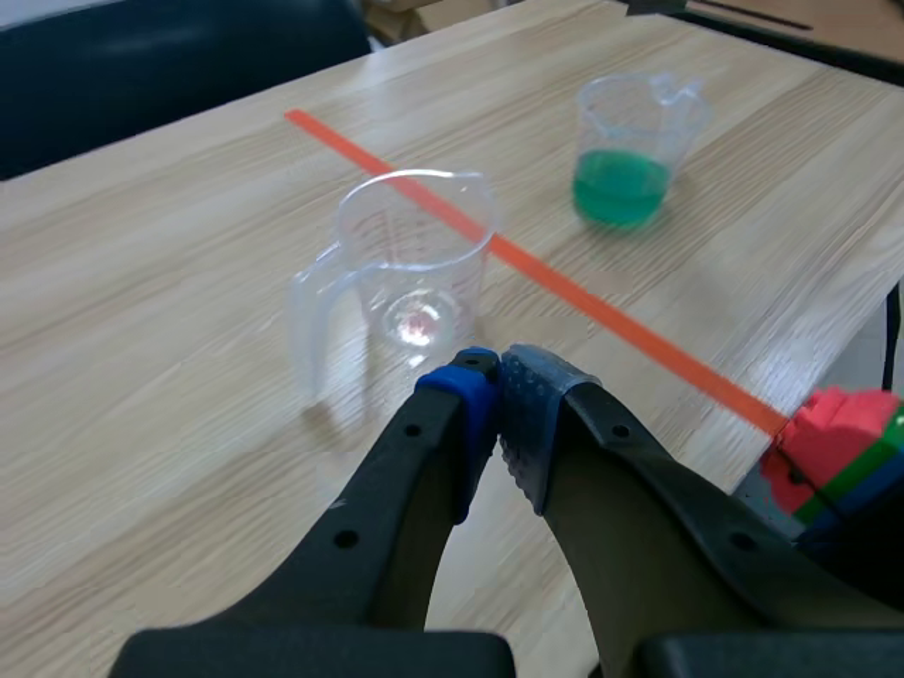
Prompt: From this view, does the green liquid appear wider than 4.2 cm? (yes/no)
Response: Yes

Prompt: Tell me which way the strip should move sideways to be centred in the frame.
Response: Left

Prompt: Image-space vertical direction needed to move the strip onto the green liquid: up or down?
Response: Up

